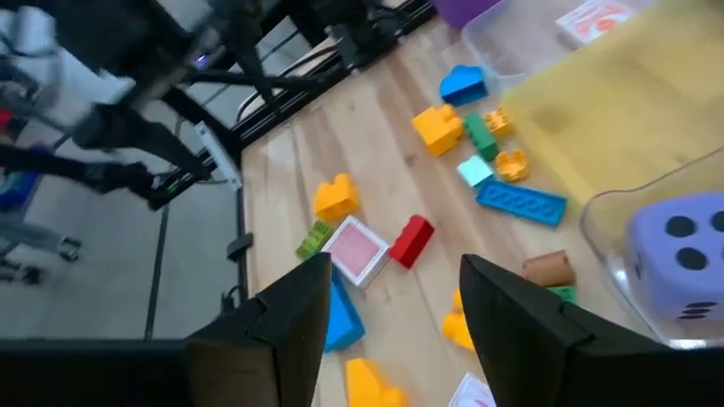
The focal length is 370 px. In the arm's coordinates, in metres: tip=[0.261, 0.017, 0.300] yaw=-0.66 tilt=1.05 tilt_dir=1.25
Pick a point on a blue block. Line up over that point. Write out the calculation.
Blue block: pixel (536, 205)
Going straight down, the gripper lands at: (543, 393)
Gap right in the picture ≈ 0.041 m
Gap up in the picture ≈ 0.186 m
Picture right, in the arm's axes = (cos(yaw), sin(yaw)) = (cos(-0.66), sin(-0.66)) = (0.790, -0.613)
Picture up, in the arm's axes = (-sin(yaw), cos(yaw)) = (0.613, 0.790)
Move = gap right × picture right + gap up × picture up = 0.041 × (0.790, -0.613) + 0.186 × (0.613, 0.790) = (0.146, 0.122) m
Target = tip + move = (0.261, 0.017) + (0.146, 0.122) = (0.407, 0.139) m
Distance to move = √(0.146² + 0.122²) = 0.190 m
Lined up to begin with (within 0.02 m)? 0.190 ≥ 0.02, so no
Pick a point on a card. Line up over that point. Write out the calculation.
Card: pixel (476, 391)
Going straight down, the gripper lands at: (543, 393)
Gap right in the picture ≈ -0.057 m
Gap up in the picture ≈ 0.004 m
Picture right, in the arm's axes = (cos(yaw), sin(yaw)) = (cos(-0.66), sin(-0.66)) = (0.790, -0.613)
Picture up, in the arm's axes = (-sin(yaw), cos(yaw)) = (0.613, 0.790)
Move = gap right × picture right + gap up × picture up = -0.057 × (0.790, -0.613) + 0.004 × (0.613, 0.790) = (-0.043, 0.038) m
Target = tip + move = (0.261, 0.017) + (-0.043, 0.038) = (0.218, 0.055) m
Distance to move = √((-0.043)² + 0.038²) = 0.057 m
Lined up to begin with (within 0.02 m)? 0.057 ≥ 0.02, so no
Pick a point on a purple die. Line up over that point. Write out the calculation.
Purple die: pixel (674, 232)
Going straight down, the gripper lands at: (543, 393)
Gap right in the picture ≈ 0.126 m
Gap up in the picture ≈ 0.092 m
Picture right, in the arm's axes = (cos(yaw), sin(yaw)) = (cos(-0.66), sin(-0.66)) = (0.790, -0.613)
Picture up, in the arm's axes = (-sin(yaw), cos(yaw)) = (0.613, 0.790)
Move = gap right × picture right + gap up × picture up = 0.126 × (0.790, -0.613) + 0.092 × (0.613, 0.790) = (0.156, -0.005) m
Target = tip + move = (0.261, 0.017) + (0.156, -0.005) = (0.417, 0.012) m
Distance to move = √(0.156² + (-0.005)²) = 0.156 m
Lined up to begin with (within 0.02 m)? 0.156 ≥ 0.02, so no
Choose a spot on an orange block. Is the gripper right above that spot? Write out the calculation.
Orange block: pixel (438, 122)
Going straight down, the gripper lands at: (543, 393)
Gap right in the picture ≈ -0.049 m
Gap up in the picture ≈ 0.343 m
Picture right, in the arm's axes = (cos(yaw), sin(yaw)) = (cos(-0.66), sin(-0.66)) = (0.790, -0.613)
Picture up, in the arm's axes = (-sin(yaw), cos(yaw)) = (0.613, 0.790)
Move = gap right × picture right + gap up × picture up = -0.049 × (0.790, -0.613) + 0.343 × (0.613, 0.790) = (0.172, 0.301) m
Target = tip + move = (0.261, 0.017) + (0.172, 0.301) = (0.433, 0.318) m
Distance to move = √(0.172² + 0.301²) = 0.347 m
Lined up (within 0.02 m)? 0.347 ≥ 0.02, so no
